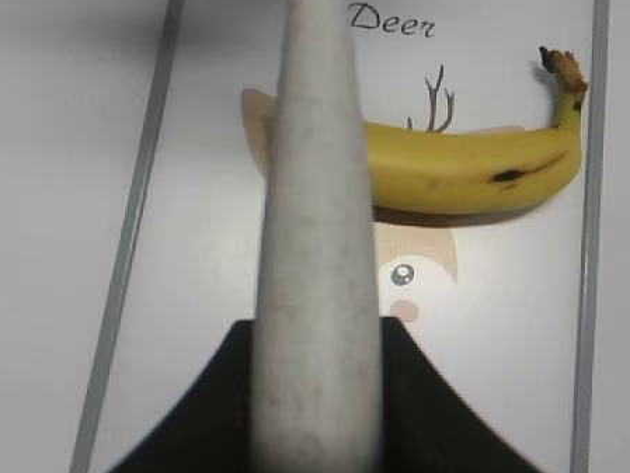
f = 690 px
I want to know how far the point at (x=560, y=375) is from the camera. I need it in m. Reply in plain English. The camera is separated from the point at (x=560, y=375) by 0.317 meters.
The point at (x=581, y=407) — depth (m)? Reply in plain English. Measured from the camera, the point at (x=581, y=407) is 0.315 meters away.
As seen in the photo, which lies farther from the camera: the point at (x=411, y=381) or the point at (x=507, y=392)? Reply in plain English. Between the point at (x=411, y=381) and the point at (x=507, y=392), the one lying at greater depth is the point at (x=507, y=392).
How far is the point at (x=47, y=177) from me, looking through this camera (m)? Reply in plain English. The point at (x=47, y=177) sits 0.336 meters from the camera.
What's the range from the camera to the point at (x=124, y=152) (m)? Reply in plain English. Along the camera's viewing axis, the point at (x=124, y=152) is 0.339 meters out.
